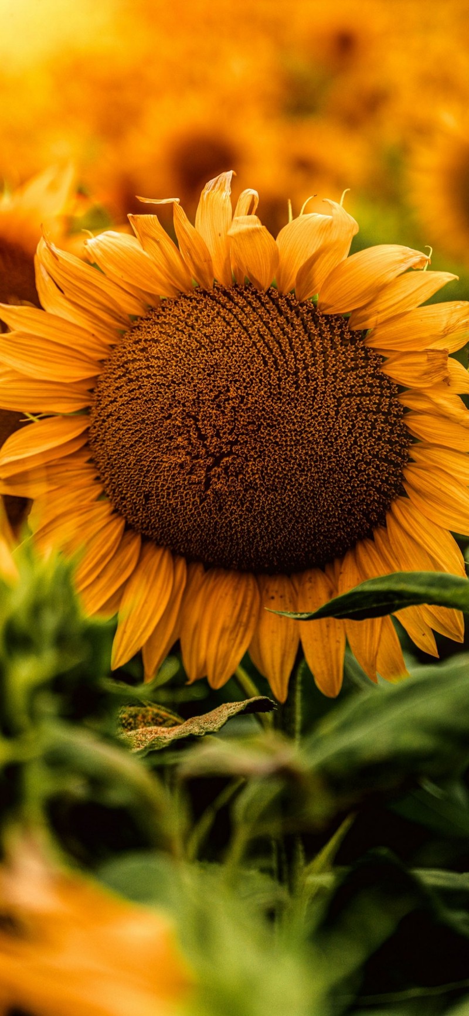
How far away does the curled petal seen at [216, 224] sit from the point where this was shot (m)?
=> 0.591 meters
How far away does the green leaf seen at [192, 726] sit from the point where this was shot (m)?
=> 0.549 meters
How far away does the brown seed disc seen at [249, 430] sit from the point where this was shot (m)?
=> 0.611 meters
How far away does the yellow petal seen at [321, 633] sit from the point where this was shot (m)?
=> 0.651 meters
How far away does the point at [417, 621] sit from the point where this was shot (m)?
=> 0.640 meters
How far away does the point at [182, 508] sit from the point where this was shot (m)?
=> 0.634 meters
